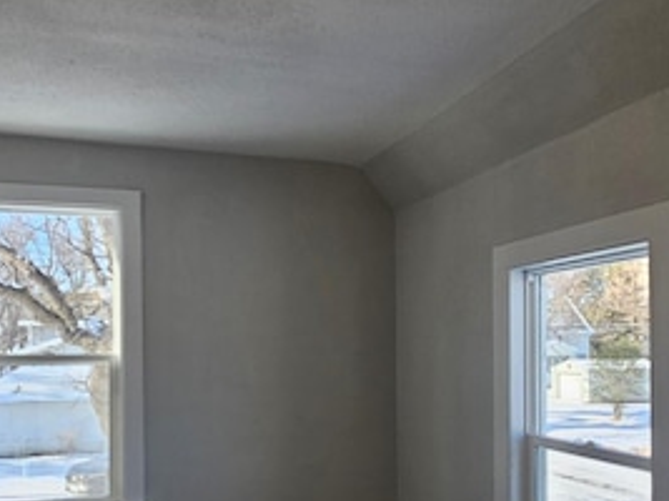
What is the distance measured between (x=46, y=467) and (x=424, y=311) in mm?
2048

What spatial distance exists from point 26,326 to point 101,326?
13.7 inches

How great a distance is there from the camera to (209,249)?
3466 millimetres

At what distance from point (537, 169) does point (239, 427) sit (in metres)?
1.93

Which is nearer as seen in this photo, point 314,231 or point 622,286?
point 622,286

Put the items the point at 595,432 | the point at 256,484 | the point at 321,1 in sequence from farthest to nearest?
the point at 256,484, the point at 595,432, the point at 321,1

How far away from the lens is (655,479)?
1999mm

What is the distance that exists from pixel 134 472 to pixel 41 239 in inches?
48.7

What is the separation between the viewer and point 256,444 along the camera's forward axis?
11.3ft

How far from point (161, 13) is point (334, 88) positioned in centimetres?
81

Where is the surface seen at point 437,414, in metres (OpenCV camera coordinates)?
(0.51, 0.85, 3.30)

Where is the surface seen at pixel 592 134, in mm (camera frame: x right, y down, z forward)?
(878, -375, 2393)

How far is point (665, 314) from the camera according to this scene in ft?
6.66

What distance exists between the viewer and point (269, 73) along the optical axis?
8.30 ft

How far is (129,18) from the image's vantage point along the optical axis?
2088 millimetres

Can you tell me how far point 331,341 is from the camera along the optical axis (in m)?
3.64

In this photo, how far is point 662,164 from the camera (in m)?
2.10

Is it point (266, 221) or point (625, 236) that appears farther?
point (266, 221)

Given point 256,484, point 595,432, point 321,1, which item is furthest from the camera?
point 256,484

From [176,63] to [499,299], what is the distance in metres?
1.56

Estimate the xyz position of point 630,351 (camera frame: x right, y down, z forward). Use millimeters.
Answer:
(997, 360, 2272)

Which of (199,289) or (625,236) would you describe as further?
(199,289)

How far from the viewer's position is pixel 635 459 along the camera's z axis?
215cm
